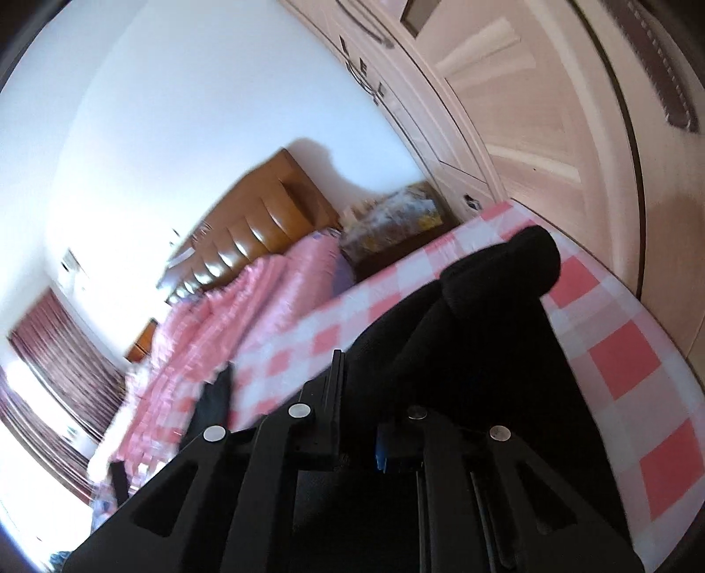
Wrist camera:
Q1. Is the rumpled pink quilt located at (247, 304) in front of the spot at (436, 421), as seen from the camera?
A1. no

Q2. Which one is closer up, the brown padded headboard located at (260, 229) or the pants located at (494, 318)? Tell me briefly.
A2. The pants, I think.

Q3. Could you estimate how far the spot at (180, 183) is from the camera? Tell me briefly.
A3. 1.55 m from the camera.

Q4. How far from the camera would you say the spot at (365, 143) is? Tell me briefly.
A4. It's about 1.40 m away.

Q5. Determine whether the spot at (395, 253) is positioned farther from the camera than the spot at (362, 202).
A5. no

